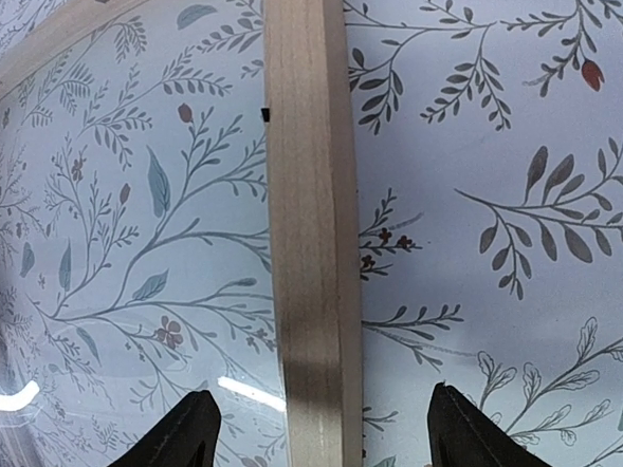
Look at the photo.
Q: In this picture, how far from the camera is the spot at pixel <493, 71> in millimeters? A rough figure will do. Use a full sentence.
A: From the viewpoint of this photo, the spot at pixel <493, 71> is 97 mm away.
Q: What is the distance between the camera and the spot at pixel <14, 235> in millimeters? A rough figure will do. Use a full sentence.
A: As far as I can tell, the spot at pixel <14, 235> is 209 mm from the camera.
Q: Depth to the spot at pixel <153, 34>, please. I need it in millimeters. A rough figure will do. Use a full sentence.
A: From the lens, the spot at pixel <153, 34> is about 146 mm away.
